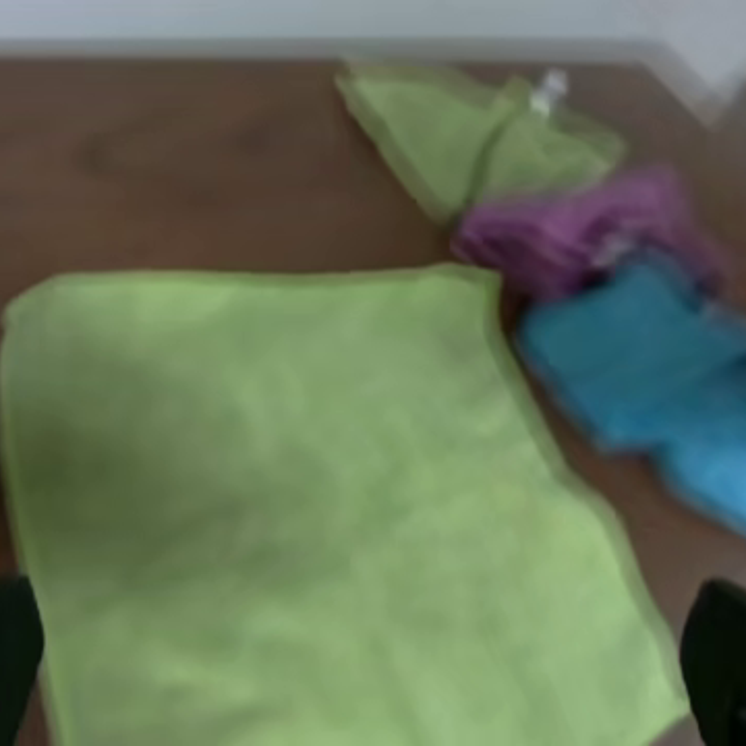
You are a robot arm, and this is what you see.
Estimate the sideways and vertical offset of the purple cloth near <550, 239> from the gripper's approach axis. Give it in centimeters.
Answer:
Go 12.3 cm to the right and 3.8 cm down.
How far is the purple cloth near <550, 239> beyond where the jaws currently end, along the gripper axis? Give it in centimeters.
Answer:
That'd be 35.0 cm.
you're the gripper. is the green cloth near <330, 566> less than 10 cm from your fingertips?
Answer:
No
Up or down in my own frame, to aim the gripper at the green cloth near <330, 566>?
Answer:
In the tool frame, pointing straight at the green cloth near <330, 566> requires the gripper to move down.
